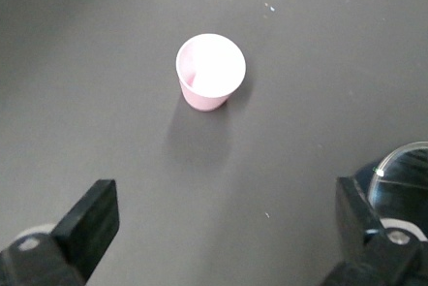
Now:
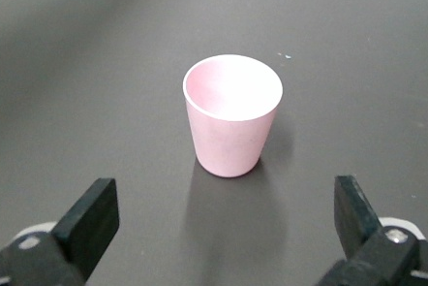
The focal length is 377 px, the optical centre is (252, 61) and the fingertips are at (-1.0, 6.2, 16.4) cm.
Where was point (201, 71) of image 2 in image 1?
[189, 50]
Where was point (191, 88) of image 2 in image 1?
[180, 64]
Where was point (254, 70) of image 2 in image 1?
[227, 52]
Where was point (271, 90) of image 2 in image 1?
[237, 71]
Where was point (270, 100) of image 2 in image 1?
[235, 77]
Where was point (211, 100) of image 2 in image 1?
[194, 77]
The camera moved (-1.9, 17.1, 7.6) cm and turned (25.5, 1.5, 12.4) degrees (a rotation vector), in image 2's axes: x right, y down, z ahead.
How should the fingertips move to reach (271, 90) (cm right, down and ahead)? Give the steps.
Match in image 1: (237, 71)
Lens distortion: small
Without the rotation = (237, 71) rotated by (-25.5, -1.5, -12.4) degrees = (247, 257)
Disparity in y = 257 - 90 = 167 px
Pixels from centre = 257 - 61 = 196 px
Depth = (focal length * move down - pixels from centre * move ahead) / disparity = (377 * 17.1 - 196 * 7.6) / 167 = (6446.7 - 1489.6) / 167 = 4957.1 / 167 = 29.7 cm
Right of the camera = (x - centre x) * depth / focal length = (271 - 252) * 29.7 / 377 = 1.5 cm
Down from the camera = (y - centre y) * depth / focal length = (90 - 61) * 29.7 / 377 = 2.3 cm
From the fingertips = (right, down, depth) - fingertips = (1.5, 2.3, 29.7) - (-1.0, 6.2, 16.4) = (2.5, -3.9, 13.3) cm
Is that point where the fingertips would close? no
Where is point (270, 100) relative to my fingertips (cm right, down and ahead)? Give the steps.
Match in image 1: (235, 77)
Lens distortion: small
Without the rotation = (235, 77) rotated by (-25.5, -1.5, -12.4) degrees = (246, 265)
Disparity in y = 265 - 100 = 165 px
Pixels from centre = 265 - 61 = 204 px
Depth = (focal length * move down - pixels from centre * move ahead) / disparity = (377 * 17.1 - 204 * 7.6) / 165 = (6446.7 - 1550.4) / 165 = 4896.3 / 165 = 29.7 cm
Right of the camera = (x - centre x) * depth / focal length = (270 - 252) * 29.7 / 377 = 1.4 cm
Down from the camera = (y - centre y) * depth / focal length = (100 - 61) * 29.7 / 377 = 3.1 cm
From the fingertips = (right, down, depth) - fingertips = (1.4, 3.1, 29.7) - (-1.0, 6.2, 16.4) = (2.4, -3.1, 13.3) cm
Is that point where the fingertips would close? no
